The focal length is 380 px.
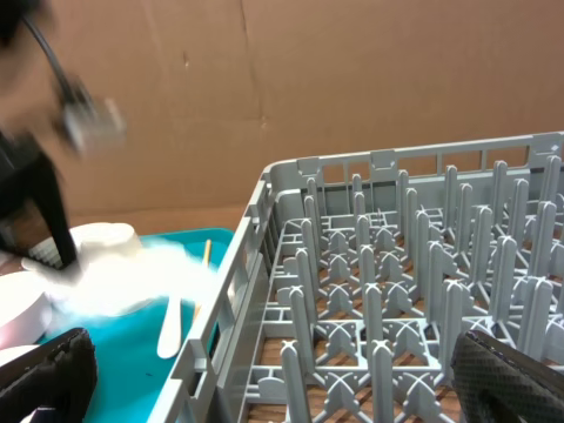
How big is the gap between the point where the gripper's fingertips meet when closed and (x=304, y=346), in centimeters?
20.2

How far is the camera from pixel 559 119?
0.533 m

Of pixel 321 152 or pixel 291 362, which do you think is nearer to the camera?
pixel 291 362

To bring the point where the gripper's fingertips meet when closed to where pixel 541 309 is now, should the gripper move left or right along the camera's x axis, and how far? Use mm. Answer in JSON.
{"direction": "right", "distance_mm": 175}

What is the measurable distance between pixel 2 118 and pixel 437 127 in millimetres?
733

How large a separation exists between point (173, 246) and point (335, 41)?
0.367m

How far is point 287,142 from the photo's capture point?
60.4 centimetres

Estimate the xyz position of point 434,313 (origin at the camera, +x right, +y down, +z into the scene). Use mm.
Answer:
(128, 85, 322)

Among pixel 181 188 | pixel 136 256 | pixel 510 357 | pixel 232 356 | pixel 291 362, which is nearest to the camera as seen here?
pixel 510 357

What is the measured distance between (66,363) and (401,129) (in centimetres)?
56.0

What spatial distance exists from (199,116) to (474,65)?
406 millimetres

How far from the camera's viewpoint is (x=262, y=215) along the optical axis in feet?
1.358

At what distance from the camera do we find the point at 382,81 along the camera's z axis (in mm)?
544

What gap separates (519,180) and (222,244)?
0.358 m

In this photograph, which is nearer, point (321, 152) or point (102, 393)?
point (102, 393)

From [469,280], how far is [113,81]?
0.575 meters

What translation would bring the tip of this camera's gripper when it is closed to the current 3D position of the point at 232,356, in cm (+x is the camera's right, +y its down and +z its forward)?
(-3.2, 6.6, 16.7)

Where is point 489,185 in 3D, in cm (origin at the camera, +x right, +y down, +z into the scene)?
(25.5, -3.3, 47.1)

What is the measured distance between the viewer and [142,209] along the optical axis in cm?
70.3

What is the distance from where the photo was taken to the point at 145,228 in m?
0.626

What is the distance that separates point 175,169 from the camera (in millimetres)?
655

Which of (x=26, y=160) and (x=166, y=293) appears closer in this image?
(x=26, y=160)

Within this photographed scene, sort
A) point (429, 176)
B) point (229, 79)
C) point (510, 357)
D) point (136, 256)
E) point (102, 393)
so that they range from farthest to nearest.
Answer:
point (229, 79), point (429, 176), point (136, 256), point (102, 393), point (510, 357)

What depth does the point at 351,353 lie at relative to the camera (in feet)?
1.002

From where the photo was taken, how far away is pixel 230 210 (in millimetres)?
641

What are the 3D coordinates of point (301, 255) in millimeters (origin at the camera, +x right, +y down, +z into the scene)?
(17, 38, 334)

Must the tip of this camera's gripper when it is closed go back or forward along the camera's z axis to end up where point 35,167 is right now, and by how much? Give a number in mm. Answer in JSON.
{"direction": "forward", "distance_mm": 145}
